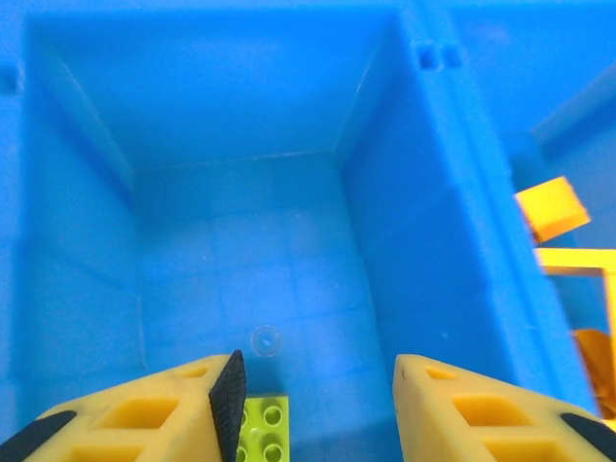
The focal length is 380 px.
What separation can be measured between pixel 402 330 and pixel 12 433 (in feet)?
0.49

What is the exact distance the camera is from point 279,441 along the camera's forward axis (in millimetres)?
176

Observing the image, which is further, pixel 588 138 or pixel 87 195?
pixel 588 138

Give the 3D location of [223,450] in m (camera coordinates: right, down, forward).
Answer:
(-0.017, 0.045, 0.077)

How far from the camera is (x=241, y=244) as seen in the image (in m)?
0.22

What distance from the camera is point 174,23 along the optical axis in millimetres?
137

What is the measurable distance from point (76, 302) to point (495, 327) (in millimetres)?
139

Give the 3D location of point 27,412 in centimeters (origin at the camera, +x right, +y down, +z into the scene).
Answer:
(-7.0, 4.6, 9.5)

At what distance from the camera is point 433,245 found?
0.15m

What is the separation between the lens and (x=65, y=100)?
0.14m

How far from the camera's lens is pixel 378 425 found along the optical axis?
20.1cm

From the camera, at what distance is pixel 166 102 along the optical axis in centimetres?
17.4

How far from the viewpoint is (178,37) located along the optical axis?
14.3 centimetres

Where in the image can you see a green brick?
(263,436)

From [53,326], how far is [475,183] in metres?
0.14

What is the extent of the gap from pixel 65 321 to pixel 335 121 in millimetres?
158

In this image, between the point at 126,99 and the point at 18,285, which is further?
the point at 126,99

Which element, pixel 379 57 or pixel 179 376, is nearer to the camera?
pixel 179 376
